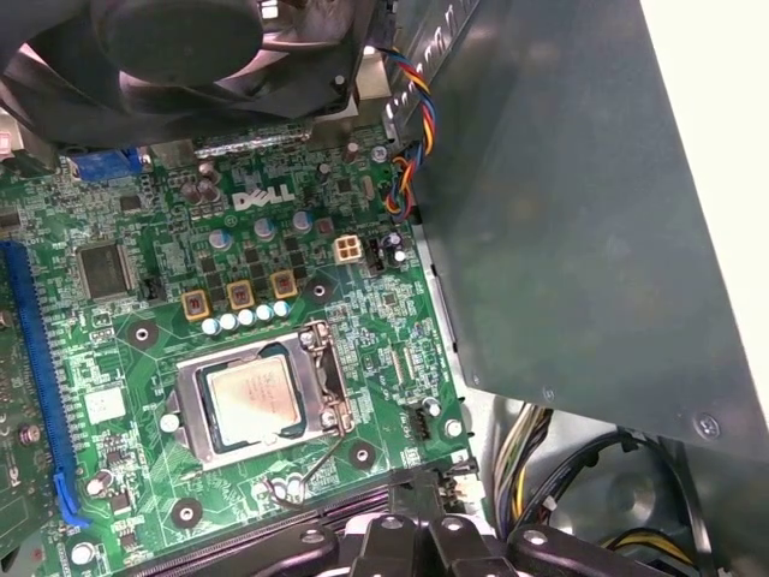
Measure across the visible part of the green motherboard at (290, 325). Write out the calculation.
Actual span ≈ 15.9 cm
Opposite edges: (56, 375), (429, 296)
Span in the image = √((429 - 56)² + (375 - 296)²) = 381 px
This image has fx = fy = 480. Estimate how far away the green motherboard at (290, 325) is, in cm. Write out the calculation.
Distance = focal length × actual span / span in the image = 480 × 15.9 / 381 = 20.0 cm
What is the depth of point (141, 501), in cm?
18.8
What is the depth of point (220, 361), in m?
0.196
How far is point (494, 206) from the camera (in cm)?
16.4
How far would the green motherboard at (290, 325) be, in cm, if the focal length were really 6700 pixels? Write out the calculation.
Distance = focal length × actual span / span in the image = 6700 × 15.9 / 381 = 279.6 cm
